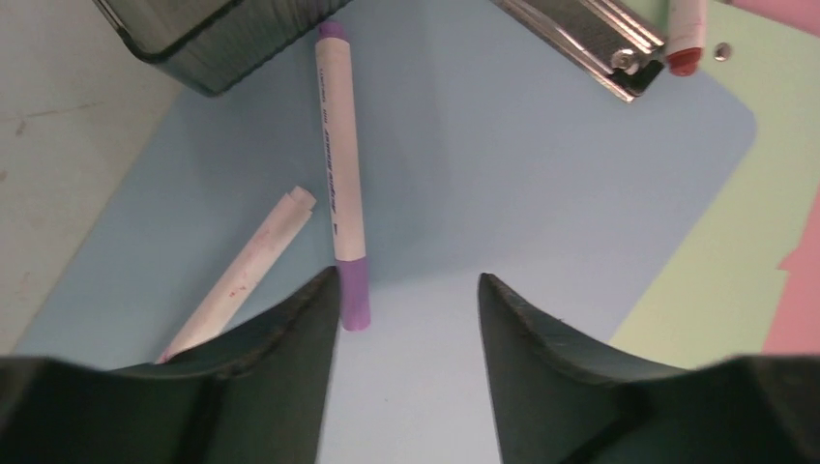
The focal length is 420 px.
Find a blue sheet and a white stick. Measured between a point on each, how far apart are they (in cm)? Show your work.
Blue sheet: at (522, 184), depth ≈ 18.2 cm
White stick: at (248, 266), depth ≈ 16.4 cm
Difference in the image plane ≈ 11.8 cm
Depth difference = 18.2 − 16.4 = 1.8 cm
Total distance = √(difference in the image plane² + depth difference²) = √(11.8² + 1.8²) = 11.9 cm
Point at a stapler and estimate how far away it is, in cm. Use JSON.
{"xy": [589, 39], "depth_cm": 17.2}
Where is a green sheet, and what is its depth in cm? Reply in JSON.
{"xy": [734, 232], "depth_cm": 20.0}
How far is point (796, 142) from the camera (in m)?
0.20
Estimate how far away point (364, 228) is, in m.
0.18
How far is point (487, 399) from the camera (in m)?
0.20
